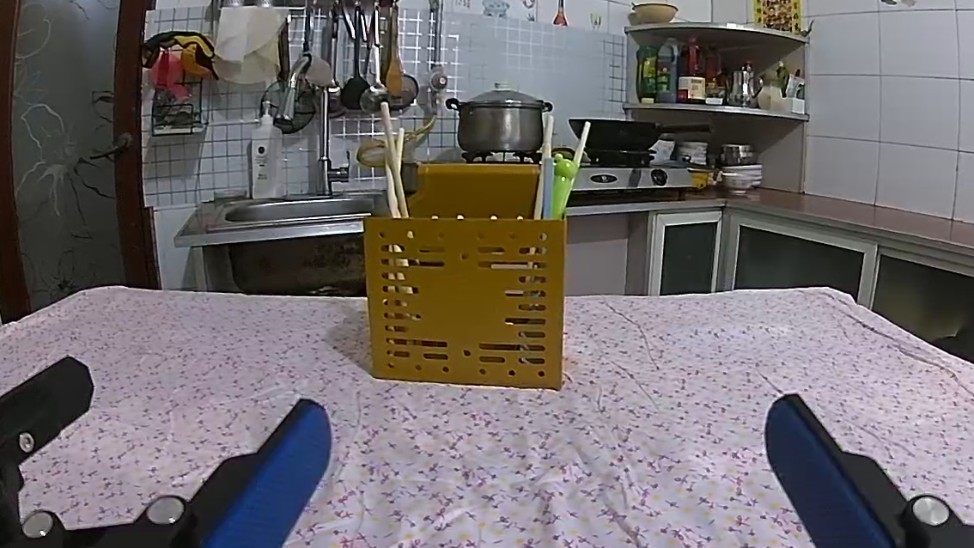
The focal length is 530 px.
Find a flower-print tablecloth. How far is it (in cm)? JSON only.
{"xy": [544, 532], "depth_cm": 23.1}
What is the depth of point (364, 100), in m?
1.406
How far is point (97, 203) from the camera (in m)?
1.148
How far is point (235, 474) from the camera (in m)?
0.073
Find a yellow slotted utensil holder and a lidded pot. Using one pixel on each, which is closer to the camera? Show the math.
Yellow slotted utensil holder: at (467, 298), depth ≈ 38.0 cm
Lidded pot: at (503, 119), depth ≈ 137.1 cm
Compare the depths: 38.0 < 137.1
Answer: yellow slotted utensil holder
